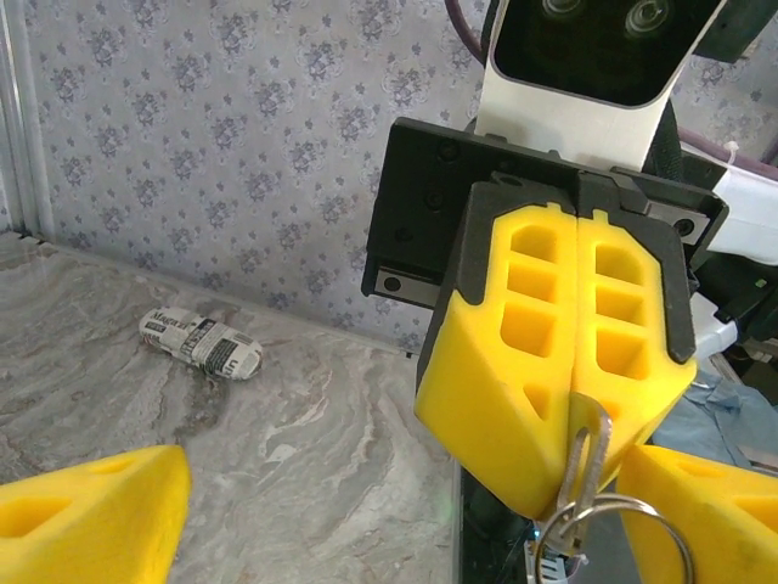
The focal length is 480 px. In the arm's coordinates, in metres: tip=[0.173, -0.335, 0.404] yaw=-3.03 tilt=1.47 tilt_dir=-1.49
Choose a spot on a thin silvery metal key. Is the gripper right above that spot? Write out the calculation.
Thin silvery metal key: pixel (586, 444)
Spot straight below the gripper: below the picture
Error right in the picture ≈ 0.025 m
Error up in the picture ≈ -0.009 m (as if seen from straight overhead; perspective puts the point's pixel above the landing spot)
Picture right, in the arm's axes = (cos(yaw), sin(yaw)) = (cos(-3.03), sin(-3.03)) = (-0.994, -0.111)
Picture up, in the arm's axes = (-sin(yaw), cos(yaw)) = (0.111, -0.994)
Move = error right · picture right + error up · picture up = 0.025 · (-0.994, -0.111) + (-0.009) · (0.111, -0.994) = (-0.026, 0.006) m
New position = tip + move = (0.173, -0.335) + (-0.026, 0.006) = (0.147, -0.329) m
Distance to move = √((-0.026)² + 0.006²) = 0.027 m
Lined up (within 0.02 m)? 0.027 ≥ 0.02, so no
